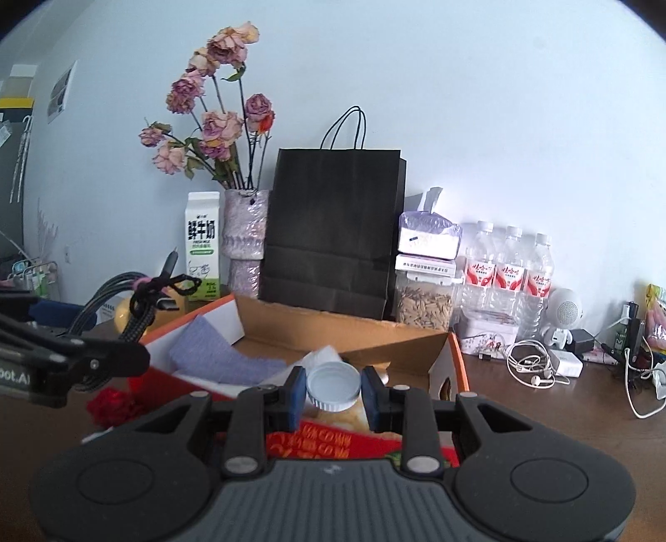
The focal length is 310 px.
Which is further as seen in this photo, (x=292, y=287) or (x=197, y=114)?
(x=197, y=114)

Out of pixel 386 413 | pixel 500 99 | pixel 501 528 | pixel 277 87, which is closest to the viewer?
pixel 501 528

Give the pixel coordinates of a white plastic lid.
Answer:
(334, 383)

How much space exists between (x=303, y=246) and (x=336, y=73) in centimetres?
41.4

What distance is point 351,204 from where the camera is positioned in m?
0.537

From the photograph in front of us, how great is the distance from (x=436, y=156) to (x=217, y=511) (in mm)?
648

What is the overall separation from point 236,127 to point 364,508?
607 millimetres

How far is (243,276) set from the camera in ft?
2.133

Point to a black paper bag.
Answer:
(333,229)

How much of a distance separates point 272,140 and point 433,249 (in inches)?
18.19

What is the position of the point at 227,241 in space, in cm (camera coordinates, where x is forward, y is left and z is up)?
(62.0, 22.5, 12.5)

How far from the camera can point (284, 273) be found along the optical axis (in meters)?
0.611

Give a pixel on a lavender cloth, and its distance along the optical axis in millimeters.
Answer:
(220,355), 365 millimeters

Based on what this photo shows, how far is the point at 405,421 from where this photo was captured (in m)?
0.076

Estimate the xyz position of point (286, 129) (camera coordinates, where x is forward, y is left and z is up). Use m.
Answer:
(0.639, 0.112, 0.399)

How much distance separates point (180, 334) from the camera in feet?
1.127

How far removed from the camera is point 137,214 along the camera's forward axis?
87.9 cm

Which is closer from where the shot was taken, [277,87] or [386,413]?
[386,413]

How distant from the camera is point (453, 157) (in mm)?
542

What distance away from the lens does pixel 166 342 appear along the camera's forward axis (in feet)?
1.043
